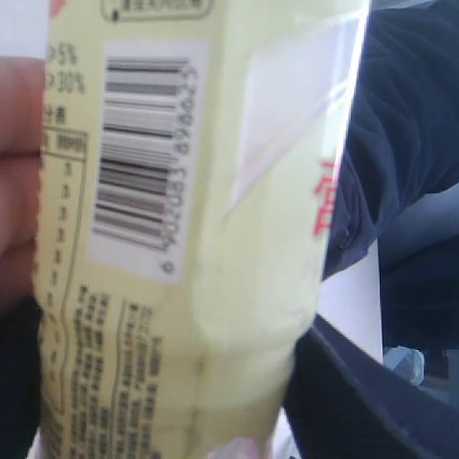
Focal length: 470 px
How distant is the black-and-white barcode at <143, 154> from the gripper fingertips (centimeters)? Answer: 5.9 centimeters.
